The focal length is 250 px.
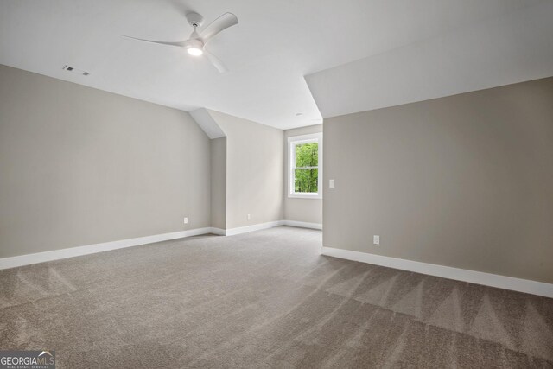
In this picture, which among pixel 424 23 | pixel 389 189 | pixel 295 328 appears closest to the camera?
pixel 295 328

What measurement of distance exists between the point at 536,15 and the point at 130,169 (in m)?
5.87

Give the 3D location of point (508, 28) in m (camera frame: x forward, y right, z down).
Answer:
(2.42, 2.27, -1.53)

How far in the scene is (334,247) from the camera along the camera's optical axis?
13.8ft

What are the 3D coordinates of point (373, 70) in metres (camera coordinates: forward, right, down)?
(3.29, 1.29, -1.51)

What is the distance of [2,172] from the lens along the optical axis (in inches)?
135

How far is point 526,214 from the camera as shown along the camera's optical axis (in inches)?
111

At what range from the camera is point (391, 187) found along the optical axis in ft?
12.1

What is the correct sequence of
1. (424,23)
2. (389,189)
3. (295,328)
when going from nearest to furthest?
(295,328) → (424,23) → (389,189)

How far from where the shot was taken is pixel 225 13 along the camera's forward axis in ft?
7.71

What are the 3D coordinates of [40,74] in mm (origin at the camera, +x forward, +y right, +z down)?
(3760, -3591, -1668)

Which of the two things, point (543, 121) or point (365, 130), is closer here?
point (543, 121)

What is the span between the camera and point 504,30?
2.45 meters

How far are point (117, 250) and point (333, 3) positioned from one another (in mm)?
4948

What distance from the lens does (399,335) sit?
1966 millimetres

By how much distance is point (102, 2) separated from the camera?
227 centimetres

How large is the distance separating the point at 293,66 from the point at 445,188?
2638 millimetres

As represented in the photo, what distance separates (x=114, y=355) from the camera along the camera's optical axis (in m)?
1.72

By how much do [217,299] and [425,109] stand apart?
3.61 metres

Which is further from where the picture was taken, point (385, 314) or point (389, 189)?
point (389, 189)

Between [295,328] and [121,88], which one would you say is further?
[121,88]

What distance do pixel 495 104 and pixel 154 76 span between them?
468 cm

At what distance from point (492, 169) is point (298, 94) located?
10.0 ft
